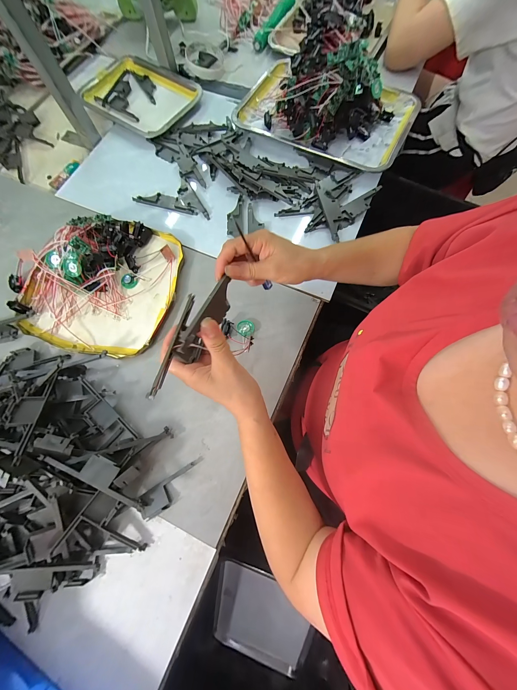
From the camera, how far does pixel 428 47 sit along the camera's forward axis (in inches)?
21.88

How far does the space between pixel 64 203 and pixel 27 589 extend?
63.0 cm

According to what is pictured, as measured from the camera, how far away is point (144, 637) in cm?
30.6

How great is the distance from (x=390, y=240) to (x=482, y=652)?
38.5 cm

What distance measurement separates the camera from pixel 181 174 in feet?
1.638

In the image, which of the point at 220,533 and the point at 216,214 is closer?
the point at 220,533

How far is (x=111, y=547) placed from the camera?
32.6 cm

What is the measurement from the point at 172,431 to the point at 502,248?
42.0 centimetres

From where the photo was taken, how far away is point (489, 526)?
13.8cm

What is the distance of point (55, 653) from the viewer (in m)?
0.299

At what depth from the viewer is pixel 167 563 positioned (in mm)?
324

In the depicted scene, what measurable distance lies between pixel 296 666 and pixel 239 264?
0.998 meters

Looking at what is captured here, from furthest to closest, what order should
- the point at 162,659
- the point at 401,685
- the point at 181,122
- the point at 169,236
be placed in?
1. the point at 181,122
2. the point at 169,236
3. the point at 162,659
4. the point at 401,685

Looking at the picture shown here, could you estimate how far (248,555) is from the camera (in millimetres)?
570

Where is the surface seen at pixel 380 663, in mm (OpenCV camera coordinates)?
(83, 216, 164)

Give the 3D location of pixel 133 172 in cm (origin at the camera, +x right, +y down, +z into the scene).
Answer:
(-26.4, -36.4, 51.0)

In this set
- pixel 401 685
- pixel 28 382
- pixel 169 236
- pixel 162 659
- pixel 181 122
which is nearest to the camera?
pixel 401 685

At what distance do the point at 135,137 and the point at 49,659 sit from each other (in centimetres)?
86.9

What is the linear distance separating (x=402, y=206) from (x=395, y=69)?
0.346 meters

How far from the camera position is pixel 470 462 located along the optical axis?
159mm

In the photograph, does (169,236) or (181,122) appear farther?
(181,122)

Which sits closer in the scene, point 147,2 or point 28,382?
point 28,382

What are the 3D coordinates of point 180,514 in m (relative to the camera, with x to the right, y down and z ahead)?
(-0.109, 0.236, 0.337)
